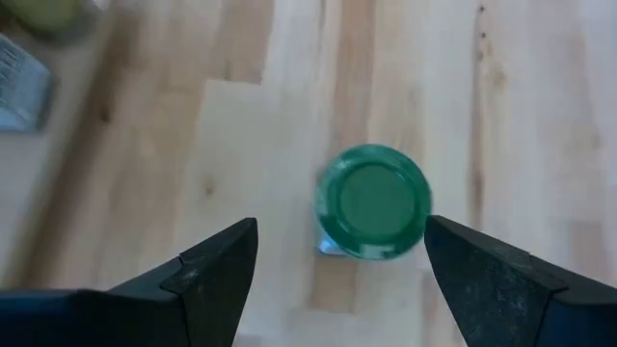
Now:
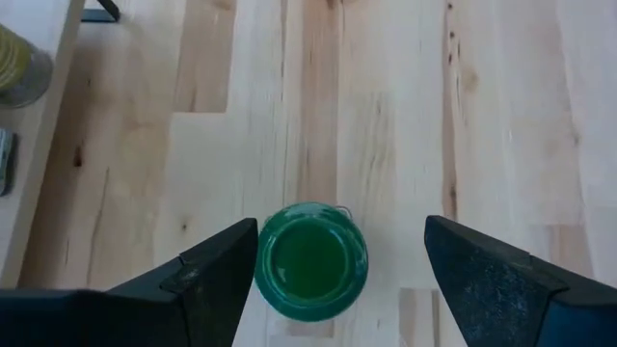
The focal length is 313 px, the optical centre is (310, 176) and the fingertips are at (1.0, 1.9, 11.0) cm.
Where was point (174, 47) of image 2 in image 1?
[212, 18]
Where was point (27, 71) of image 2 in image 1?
[78, 16]
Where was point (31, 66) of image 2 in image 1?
[81, 11]
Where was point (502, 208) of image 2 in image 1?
[527, 202]
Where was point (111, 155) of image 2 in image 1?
[141, 114]
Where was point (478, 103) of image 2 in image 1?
[506, 101]
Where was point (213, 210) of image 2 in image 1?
[240, 178]
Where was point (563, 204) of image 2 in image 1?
[587, 204]
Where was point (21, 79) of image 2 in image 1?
[72, 22]
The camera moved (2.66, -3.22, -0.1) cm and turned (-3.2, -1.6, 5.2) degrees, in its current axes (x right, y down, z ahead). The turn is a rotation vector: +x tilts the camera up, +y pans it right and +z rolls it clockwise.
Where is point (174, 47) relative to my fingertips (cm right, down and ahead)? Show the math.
Same point in image 1: (212, 18)
Lens distortion: small
Corrected for the turn = (212, 18) rotated by (3.2, 1.6, -5.2) degrees = (204, 6)
Parallax in y = 6 - 47 = -41 px
Pixels from centre = 6 - 176 = -170 px
Depth = (focal length * move down - pixels from centre * move ahead) / parallax = (313 * (-3.22) - (-170) * (-0.1)) / (-41) = (-1007.86 - 17) / (-41) = -1024.86 / (-41) = 25.0 cm
Right of the camera: about -11.1 cm
Down from the camera: about -10.4 cm
Offset = (right, down, depth) - fingertips = (-11.1, -10.4, 25.0) - (1.0, 1.9, 11.0) = (-12.1, -12.3, 14.0) cm
Is that point where the fingertips would close? no
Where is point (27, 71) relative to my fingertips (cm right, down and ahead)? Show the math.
Same point in image 1: (78, 16)
Lens distortion: small
Corrected for the turn = (78, 16) rotated by (3.2, 1.6, -5.2) degrees = (71, 19)
Parallax in y = 19 - 71 = -52 px
Pixels from centre = 19 - 176 = -157 px
Depth = (focal length * move down - pixels from centre * move ahead) / parallax = (313 * (-3.22) - (-157) * (-0.1)) / (-52) = (-1007.86 - 15.7) / (-52) = -1023.56 / (-52) = 19.7 cm
Right of the camera: about -18.1 cm
Down from the camera: about -6.7 cm
Offset = (right, down, depth) - fingertips = (-18.1, -6.7, 19.7) - (1.0, 1.9, 11.0) = (-19.1, -8.6, 8.7) cm
Is that point where the fingertips would close? no
